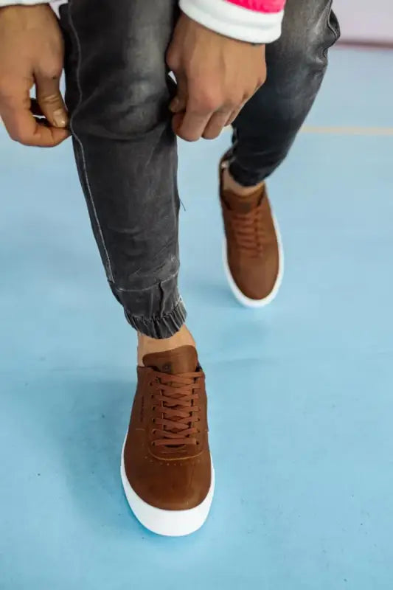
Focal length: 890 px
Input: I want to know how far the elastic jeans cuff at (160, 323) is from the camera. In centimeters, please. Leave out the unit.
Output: 106.7
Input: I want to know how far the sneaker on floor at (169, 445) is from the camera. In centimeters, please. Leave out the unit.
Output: 107.3
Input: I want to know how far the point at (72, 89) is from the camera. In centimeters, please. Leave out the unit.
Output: 94.1
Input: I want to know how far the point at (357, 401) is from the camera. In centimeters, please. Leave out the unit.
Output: 119.9
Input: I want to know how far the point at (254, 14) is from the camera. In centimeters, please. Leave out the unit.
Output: 85.4
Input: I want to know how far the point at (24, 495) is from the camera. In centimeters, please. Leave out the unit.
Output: 106.5
